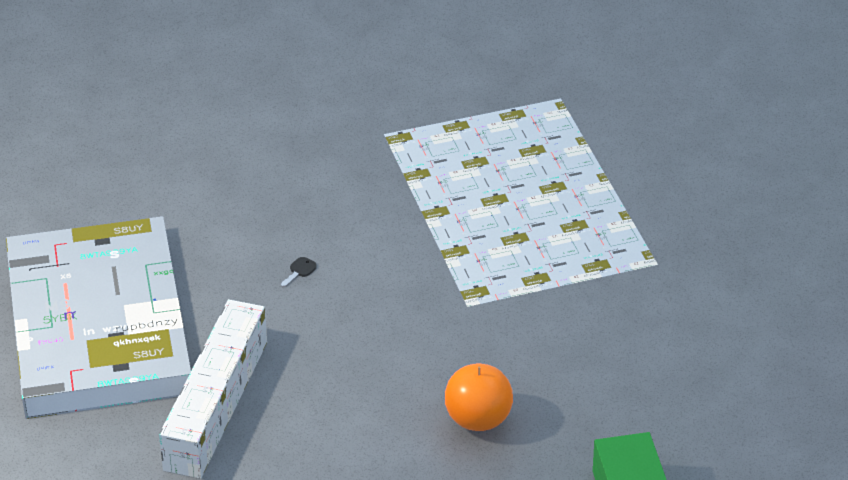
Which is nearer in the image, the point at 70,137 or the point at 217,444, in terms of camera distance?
the point at 217,444

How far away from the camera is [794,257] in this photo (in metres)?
2.49

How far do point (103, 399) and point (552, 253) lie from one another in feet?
1.65

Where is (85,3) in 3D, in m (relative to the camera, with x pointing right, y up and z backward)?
(-0.405, 0.283, -2.837)

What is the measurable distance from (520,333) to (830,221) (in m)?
0.38

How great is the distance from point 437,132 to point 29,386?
586mm

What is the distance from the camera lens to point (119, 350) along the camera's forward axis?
234.5cm

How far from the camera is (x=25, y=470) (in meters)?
2.26

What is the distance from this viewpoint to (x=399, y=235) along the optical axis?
2.52 meters

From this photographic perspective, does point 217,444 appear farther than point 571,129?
No

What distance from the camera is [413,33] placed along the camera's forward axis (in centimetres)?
278.7

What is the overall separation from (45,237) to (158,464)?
330 millimetres

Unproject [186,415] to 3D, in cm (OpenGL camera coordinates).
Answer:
(-22.5, -16.6, -224.6)

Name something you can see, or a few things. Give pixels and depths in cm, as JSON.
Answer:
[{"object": "box", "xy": [213, 389], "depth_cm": 227.2}]

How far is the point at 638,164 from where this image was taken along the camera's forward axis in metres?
2.60

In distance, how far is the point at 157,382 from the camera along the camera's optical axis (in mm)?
2321

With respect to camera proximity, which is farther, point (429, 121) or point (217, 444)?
point (429, 121)

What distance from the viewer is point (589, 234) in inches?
99.02
